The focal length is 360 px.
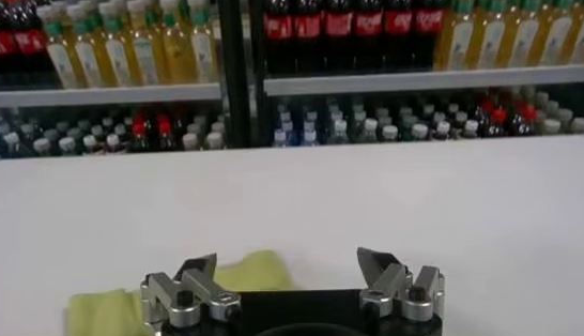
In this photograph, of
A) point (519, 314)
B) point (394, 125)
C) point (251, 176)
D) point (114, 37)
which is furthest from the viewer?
point (394, 125)

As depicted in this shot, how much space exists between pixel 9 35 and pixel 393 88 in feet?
3.103

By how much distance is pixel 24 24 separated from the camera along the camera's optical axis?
0.837 meters

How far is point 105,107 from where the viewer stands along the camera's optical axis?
114.9 cm

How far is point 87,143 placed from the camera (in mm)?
972

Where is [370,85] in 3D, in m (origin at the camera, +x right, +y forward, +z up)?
(0.192, 0.886, 0.202)

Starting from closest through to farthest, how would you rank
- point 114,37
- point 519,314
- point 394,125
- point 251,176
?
point 519,314
point 251,176
point 114,37
point 394,125

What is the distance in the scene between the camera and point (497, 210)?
0.326m

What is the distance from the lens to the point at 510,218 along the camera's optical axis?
1.035ft

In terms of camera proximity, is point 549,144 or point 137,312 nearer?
point 137,312

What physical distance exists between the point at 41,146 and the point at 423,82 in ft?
3.418

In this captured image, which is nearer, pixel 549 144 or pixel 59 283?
pixel 59 283

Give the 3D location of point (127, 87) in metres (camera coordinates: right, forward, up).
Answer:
(-0.422, 0.904, 0.207)

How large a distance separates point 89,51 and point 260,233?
0.808m

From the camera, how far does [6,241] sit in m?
0.304

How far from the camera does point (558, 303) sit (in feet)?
0.791

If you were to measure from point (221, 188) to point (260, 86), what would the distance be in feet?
1.778

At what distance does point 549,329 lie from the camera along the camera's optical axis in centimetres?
22.5

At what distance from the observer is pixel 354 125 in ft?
3.270

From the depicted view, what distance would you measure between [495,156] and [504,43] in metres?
0.615

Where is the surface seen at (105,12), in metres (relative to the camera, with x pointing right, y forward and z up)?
(-0.441, 0.833, 0.366)

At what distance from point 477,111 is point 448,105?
8.0 cm

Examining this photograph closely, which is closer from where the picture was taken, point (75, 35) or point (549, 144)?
point (549, 144)
